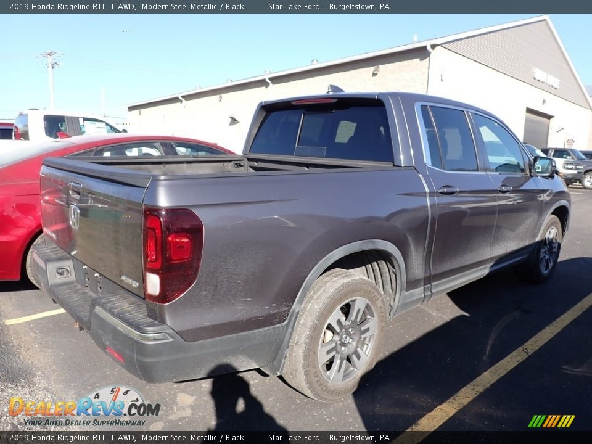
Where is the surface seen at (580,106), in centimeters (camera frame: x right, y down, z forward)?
(1848, -747, 2825)

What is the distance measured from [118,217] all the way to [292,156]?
1878 millimetres

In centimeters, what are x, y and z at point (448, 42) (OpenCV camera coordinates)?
(532, -626, 1521)

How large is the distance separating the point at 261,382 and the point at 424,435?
1096 millimetres

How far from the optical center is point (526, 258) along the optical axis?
15.4 ft

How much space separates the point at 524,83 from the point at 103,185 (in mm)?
22998

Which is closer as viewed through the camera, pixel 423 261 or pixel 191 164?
pixel 423 261

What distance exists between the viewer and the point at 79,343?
134 inches

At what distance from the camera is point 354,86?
17.4 meters

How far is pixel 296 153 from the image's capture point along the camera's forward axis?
381 cm

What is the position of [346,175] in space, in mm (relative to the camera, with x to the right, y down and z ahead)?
(303, -280, 2619)

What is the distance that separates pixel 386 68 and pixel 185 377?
52.1 ft

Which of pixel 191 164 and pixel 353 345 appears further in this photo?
pixel 191 164

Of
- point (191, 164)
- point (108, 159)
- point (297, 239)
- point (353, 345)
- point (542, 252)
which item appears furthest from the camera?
point (542, 252)

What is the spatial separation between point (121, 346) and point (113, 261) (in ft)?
1.50

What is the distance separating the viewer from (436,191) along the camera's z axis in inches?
124

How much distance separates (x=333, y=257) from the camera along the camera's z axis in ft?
8.28

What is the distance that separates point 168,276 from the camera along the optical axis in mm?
1979

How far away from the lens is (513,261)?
438cm

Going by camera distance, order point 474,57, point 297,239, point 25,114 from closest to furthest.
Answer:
point 297,239 < point 25,114 < point 474,57

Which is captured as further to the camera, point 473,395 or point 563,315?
point 563,315

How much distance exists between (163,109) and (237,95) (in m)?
9.65

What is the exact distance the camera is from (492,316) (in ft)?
13.6
